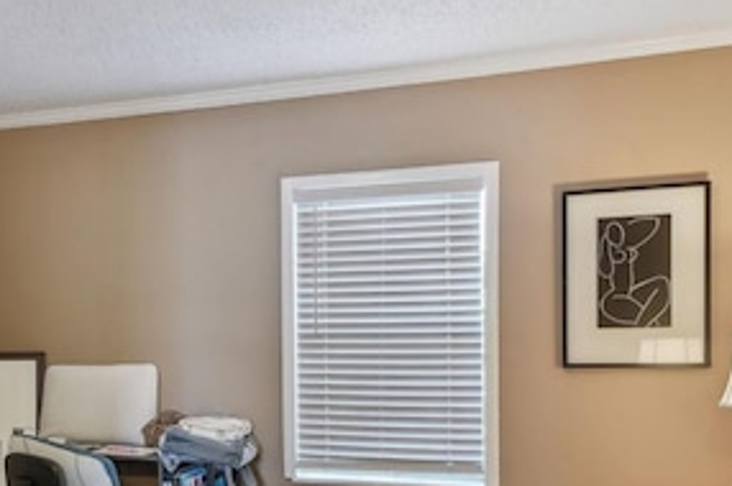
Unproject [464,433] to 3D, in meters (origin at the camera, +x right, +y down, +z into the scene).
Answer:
(0.44, 0.90, 3.29)

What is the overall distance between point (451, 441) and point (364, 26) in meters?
1.85

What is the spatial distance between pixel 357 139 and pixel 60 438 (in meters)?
2.17

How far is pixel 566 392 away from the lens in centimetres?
325

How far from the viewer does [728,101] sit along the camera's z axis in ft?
11.0

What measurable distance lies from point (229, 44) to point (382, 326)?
145 centimetres

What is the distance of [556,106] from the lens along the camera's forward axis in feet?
11.3

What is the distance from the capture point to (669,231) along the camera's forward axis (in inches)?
129

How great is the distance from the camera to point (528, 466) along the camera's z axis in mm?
3223

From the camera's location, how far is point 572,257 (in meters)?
3.31

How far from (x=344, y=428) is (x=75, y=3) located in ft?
7.14

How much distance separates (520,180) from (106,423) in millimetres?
2362

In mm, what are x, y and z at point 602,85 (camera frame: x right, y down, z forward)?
(990, -644, 3427)

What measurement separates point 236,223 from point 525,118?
4.71ft

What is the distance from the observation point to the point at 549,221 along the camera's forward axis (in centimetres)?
337

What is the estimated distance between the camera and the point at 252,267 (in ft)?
11.7

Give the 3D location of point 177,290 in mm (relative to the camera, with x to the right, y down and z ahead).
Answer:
(-996, 255, 3591)

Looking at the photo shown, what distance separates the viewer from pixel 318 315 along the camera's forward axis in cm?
348
